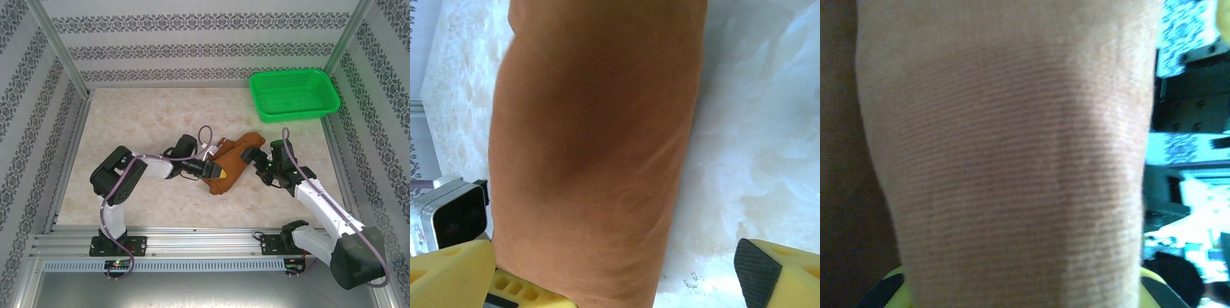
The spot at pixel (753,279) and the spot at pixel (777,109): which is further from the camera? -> spot at pixel (777,109)
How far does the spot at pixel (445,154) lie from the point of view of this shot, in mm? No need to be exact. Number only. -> 641
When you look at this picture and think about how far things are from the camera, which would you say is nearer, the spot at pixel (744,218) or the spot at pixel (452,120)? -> spot at pixel (744,218)
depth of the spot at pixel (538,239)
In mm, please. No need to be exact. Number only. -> 139
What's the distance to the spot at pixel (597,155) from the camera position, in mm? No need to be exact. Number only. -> 119
